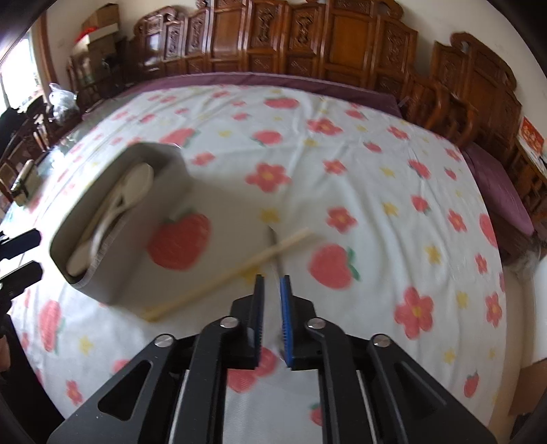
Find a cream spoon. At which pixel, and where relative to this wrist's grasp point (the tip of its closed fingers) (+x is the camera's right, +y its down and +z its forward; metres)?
(138,179), offset (-0.187, -0.107, 0.114)

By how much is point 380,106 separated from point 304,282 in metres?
0.896

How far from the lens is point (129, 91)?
40.80 inches

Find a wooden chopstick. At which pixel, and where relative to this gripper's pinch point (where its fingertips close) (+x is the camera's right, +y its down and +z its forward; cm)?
(225, 277), offset (-4.6, 0.9, 6.8)

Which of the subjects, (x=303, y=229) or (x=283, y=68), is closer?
(x=303, y=229)

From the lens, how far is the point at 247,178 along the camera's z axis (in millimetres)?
272

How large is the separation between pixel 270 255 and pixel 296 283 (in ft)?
0.127

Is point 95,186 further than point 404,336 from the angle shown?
Yes

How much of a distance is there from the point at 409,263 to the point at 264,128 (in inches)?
12.40

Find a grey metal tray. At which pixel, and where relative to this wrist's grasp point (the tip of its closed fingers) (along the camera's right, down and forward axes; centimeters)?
(109,273), offset (-16.2, 0.6, 3.0)

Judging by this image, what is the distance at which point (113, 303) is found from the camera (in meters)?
0.173

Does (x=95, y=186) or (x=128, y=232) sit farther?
(x=95, y=186)

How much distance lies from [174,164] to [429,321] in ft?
1.097

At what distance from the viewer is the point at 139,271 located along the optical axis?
0.197 metres

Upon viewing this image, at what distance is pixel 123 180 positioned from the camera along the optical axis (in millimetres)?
250

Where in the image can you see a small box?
(24, 180)

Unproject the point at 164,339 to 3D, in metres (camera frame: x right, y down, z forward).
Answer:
(-0.040, 0.040, 0.063)

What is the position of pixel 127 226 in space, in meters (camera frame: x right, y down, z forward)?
(-0.144, -0.004, 0.174)

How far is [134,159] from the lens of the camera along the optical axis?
263 mm

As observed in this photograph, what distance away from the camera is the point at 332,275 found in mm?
198

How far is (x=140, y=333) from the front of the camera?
0.160m
